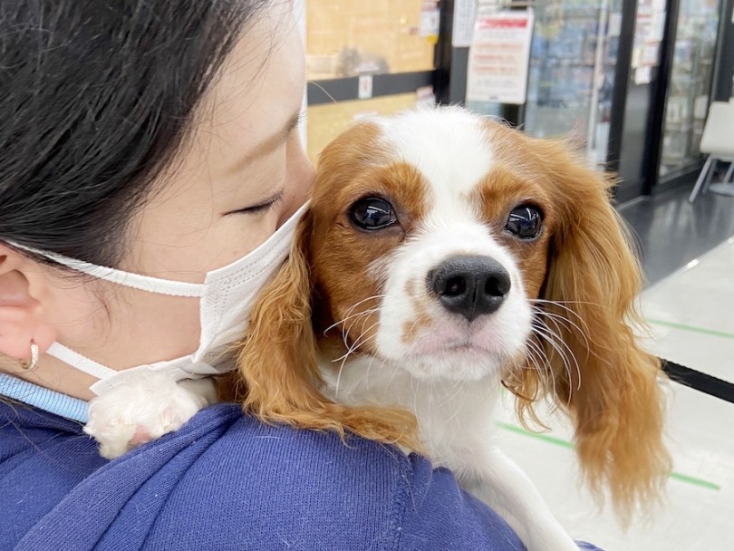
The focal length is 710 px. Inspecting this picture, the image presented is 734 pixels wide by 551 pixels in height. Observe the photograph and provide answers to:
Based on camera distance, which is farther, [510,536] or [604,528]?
[604,528]

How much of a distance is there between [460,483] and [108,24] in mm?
790

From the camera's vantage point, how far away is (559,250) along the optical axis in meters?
1.01

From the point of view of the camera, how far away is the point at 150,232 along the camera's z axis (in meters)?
0.67

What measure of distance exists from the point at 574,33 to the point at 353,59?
2222mm

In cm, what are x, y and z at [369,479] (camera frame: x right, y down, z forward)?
(0, 18, 63)

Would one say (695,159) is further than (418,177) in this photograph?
Yes

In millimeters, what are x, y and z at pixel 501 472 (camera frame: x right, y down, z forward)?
(200, 292, 1058)

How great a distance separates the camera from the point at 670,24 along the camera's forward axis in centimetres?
540

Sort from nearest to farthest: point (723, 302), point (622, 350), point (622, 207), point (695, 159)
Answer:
point (622, 350), point (723, 302), point (622, 207), point (695, 159)

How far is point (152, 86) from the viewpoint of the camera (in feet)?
1.93

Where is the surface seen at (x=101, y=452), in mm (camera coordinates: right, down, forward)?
(-266, 177, 712)

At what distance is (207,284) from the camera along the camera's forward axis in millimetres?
723

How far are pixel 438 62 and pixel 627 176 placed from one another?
238cm

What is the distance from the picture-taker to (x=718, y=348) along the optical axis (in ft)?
8.64

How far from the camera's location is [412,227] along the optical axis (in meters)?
0.88

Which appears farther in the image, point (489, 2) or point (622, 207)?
point (622, 207)

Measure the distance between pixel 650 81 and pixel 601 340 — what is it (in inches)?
201

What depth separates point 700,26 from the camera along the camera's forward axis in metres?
5.96

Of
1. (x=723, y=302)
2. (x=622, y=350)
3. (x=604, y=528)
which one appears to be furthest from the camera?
(x=723, y=302)

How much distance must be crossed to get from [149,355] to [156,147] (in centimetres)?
24

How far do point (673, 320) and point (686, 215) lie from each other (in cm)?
233

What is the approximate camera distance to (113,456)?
0.71 metres
